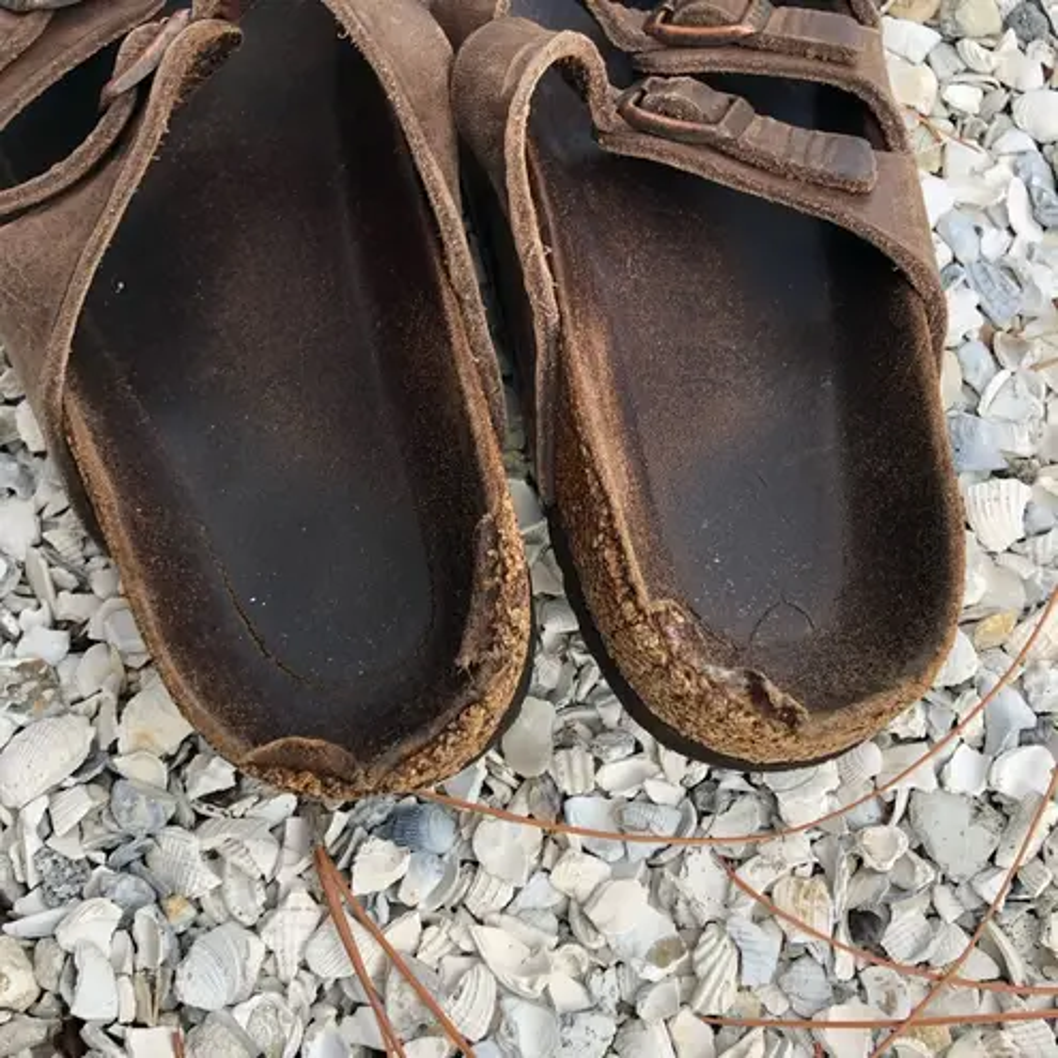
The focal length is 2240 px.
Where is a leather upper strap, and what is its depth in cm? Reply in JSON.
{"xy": [676, 146], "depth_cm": 45.2}
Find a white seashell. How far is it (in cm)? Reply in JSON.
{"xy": [291, 932], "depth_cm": 49.7}
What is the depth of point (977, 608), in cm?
53.0
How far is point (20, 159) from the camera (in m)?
0.481
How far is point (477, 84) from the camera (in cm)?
44.7
